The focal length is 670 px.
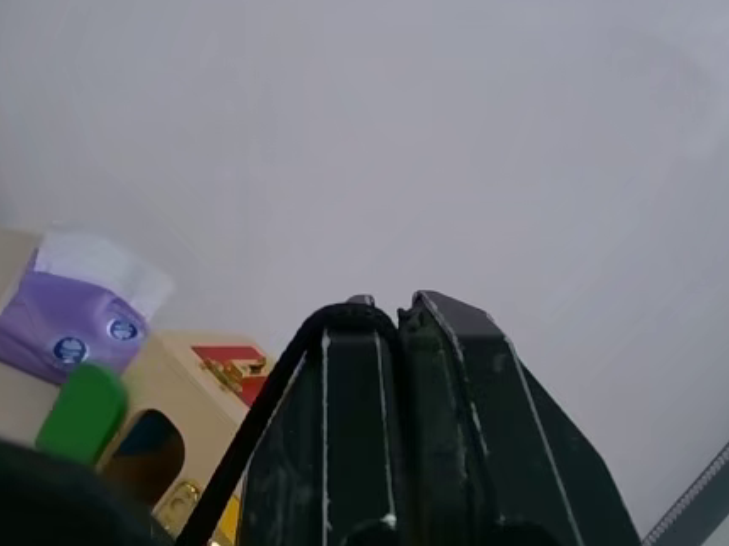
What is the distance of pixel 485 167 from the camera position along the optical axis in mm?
682

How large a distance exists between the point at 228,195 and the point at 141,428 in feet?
1.407

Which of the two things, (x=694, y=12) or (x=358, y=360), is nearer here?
(x=358, y=360)

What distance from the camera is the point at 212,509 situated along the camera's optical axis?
0.342 feet

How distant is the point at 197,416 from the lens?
38.2 centimetres

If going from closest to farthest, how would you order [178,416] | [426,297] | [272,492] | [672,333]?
1. [272,492]
2. [426,297]
3. [178,416]
4. [672,333]

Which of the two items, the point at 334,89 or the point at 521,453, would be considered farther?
the point at 334,89

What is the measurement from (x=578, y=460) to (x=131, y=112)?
2.889 feet

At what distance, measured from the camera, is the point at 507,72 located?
670mm

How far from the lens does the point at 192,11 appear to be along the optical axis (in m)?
0.822

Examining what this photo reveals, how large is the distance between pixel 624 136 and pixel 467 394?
625 mm

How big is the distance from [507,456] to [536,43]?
26.42 inches

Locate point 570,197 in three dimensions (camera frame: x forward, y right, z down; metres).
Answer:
(0.650, 0.196, -0.072)

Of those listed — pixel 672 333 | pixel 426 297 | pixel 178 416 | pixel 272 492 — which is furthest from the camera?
pixel 672 333

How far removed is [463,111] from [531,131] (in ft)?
0.239

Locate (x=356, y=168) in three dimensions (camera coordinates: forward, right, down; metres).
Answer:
(0.723, -0.009, -0.113)

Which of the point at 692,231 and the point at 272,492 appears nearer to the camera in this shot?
the point at 272,492

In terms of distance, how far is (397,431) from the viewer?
2.62 inches

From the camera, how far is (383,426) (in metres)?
0.067

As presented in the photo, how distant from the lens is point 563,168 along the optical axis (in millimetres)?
655

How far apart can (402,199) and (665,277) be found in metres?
0.261

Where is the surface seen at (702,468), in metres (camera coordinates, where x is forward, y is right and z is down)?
(0.583, 0.283, 0.164)

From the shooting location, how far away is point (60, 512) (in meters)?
0.116
